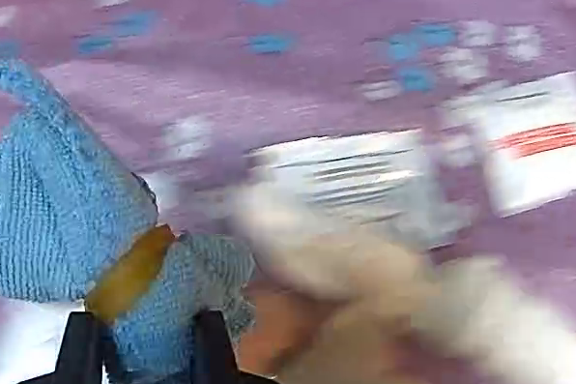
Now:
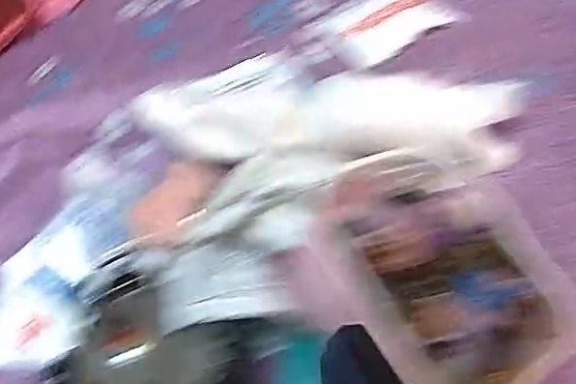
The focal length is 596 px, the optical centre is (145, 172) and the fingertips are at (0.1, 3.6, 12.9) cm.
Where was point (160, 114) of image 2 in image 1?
[254, 219]
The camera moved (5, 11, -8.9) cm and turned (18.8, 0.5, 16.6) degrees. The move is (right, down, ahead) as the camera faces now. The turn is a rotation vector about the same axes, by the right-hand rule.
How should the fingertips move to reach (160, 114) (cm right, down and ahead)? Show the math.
Same point in image 1: (254, 219)
Lens distortion: small
Without the rotation = (254, 219) rotated by (-18.8, -0.5, -16.6) degrees = (296, 389)
Parallax in y = 389 - 114 = 275 px
Pixels from centre = 389 - 172 = 217 px
Depth = (focal length * move down - pixels from centre * move ahead) / parallax = (596 * 11 - 217 * (-8.9)) / 275 = (6556 - (-1931.3)) / 275 = 8487.3 / 275 = 30.9 cm
Right of the camera = (x - centre x) * depth / focal length = (160 - 145) * 30.9 / 596 = 0.8 cm
Down from the camera = (y - centre y) * depth / focal length = (114 - 172) * 30.9 / 596 = -3.0 cm
Offset = (right, down, depth) - fingertips = (0.8, -3.0, 30.9) - (0.1, 3.6, 12.9) = (0.7, -6.6, 18.0) cm
Would closing now pinch that exact spot? no
